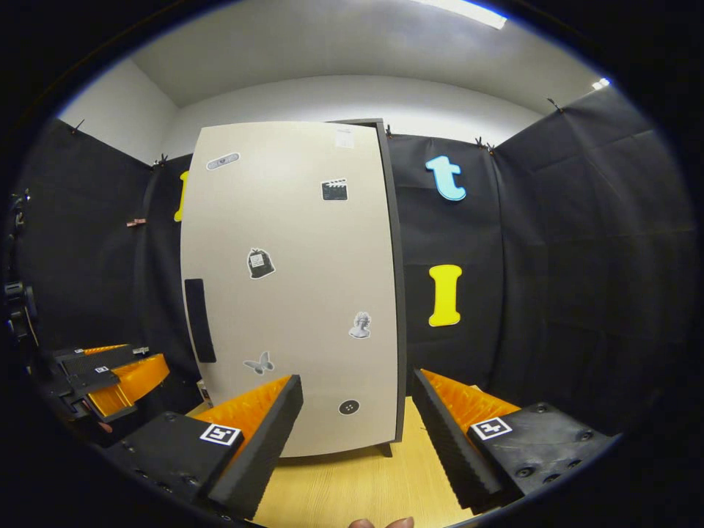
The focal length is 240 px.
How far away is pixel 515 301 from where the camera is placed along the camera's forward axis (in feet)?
2.73

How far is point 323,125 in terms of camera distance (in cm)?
36.5

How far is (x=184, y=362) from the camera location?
0.72 meters

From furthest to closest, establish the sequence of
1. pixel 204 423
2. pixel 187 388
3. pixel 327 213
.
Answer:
1. pixel 187 388
2. pixel 327 213
3. pixel 204 423

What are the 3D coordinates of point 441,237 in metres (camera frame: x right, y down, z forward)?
(0.363, -0.124, 0.905)

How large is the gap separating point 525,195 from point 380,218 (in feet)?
2.69

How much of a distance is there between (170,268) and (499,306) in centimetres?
142.2

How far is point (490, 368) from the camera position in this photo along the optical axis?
0.90 meters

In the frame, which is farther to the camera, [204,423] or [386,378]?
[386,378]

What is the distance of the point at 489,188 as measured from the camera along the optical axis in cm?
92.8

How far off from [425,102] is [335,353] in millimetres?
1400

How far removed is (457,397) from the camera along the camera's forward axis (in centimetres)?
9.6

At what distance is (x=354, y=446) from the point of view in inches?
13.97

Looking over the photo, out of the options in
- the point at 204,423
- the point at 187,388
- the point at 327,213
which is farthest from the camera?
the point at 187,388

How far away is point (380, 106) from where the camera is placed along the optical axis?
38.30 inches

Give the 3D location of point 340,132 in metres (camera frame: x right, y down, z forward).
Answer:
(-0.021, -0.276, 0.375)

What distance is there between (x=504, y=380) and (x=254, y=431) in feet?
3.87

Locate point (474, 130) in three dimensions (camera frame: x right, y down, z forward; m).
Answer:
(0.658, -0.828, 0.964)

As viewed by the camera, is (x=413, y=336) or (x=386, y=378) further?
(x=413, y=336)

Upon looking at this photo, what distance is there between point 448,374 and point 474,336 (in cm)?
22.8

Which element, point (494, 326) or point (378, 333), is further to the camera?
point (494, 326)

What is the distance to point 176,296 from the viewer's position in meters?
0.74

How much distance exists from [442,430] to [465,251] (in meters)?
0.95
